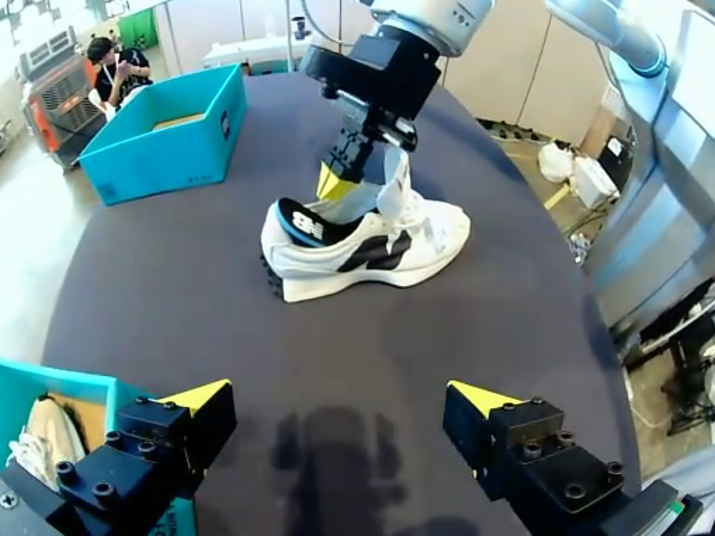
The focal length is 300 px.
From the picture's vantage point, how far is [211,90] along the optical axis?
0.638 m

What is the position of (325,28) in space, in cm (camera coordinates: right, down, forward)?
(-21.0, -178.8, 167.4)

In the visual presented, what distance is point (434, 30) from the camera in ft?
0.587

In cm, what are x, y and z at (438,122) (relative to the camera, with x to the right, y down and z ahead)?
(21.7, -38.0, 69.2)

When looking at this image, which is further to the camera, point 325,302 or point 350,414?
point 325,302

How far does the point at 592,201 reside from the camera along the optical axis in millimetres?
1766

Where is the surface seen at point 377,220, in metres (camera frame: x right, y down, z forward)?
(0.021, -0.050, 0.314)

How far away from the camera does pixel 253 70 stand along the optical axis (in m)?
1.608

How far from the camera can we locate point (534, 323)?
14.73 inches

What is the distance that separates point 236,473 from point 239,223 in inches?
14.27

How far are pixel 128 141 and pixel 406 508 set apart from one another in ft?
2.217

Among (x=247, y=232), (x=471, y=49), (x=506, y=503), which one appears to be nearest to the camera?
(x=506, y=503)

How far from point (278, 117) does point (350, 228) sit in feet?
1.587

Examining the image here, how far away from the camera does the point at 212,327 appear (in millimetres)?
343

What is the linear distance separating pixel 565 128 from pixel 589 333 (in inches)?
112.11

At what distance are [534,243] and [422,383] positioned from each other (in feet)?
1.094

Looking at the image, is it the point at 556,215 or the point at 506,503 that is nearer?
the point at 506,503

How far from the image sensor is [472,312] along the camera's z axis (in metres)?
0.380

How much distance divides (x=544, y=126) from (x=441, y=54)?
9.405ft

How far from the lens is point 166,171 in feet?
1.482

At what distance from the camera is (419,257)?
0.369 m

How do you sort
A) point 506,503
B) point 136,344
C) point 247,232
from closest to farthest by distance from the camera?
point 506,503
point 136,344
point 247,232

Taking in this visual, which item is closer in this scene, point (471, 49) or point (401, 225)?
point (401, 225)
